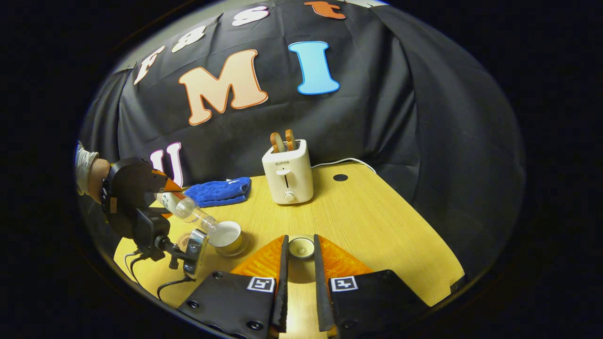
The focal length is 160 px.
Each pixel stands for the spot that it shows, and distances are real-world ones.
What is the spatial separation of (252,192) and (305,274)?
50.1cm

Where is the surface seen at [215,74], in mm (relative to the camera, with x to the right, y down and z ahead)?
(-373, -488, 432)

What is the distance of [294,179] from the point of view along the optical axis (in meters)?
0.399

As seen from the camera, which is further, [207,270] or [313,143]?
[313,143]

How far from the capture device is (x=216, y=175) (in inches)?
27.61

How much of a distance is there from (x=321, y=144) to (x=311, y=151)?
5.5cm

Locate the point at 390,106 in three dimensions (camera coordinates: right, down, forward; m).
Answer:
(0.354, -0.312, 0.484)

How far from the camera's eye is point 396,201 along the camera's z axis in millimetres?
349

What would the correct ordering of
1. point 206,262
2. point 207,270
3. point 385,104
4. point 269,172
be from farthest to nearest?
point 385,104
point 269,172
point 206,262
point 207,270

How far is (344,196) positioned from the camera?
437 millimetres

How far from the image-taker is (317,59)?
1.428ft

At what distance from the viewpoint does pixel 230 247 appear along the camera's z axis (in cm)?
25.3

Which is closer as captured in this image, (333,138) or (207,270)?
(207,270)

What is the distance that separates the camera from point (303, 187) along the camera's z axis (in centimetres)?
41.4

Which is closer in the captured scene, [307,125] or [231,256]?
[231,256]

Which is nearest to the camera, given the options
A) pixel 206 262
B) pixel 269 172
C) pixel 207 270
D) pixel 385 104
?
pixel 207 270

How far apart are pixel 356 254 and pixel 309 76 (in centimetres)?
65.9

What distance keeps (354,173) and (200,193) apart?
2.135ft

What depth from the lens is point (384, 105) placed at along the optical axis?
1.603ft

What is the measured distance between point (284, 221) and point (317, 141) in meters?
0.389

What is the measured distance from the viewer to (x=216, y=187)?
602 mm

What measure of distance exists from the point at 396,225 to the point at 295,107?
22.57 inches

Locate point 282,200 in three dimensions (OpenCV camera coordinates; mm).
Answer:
(-58, 88, 434)
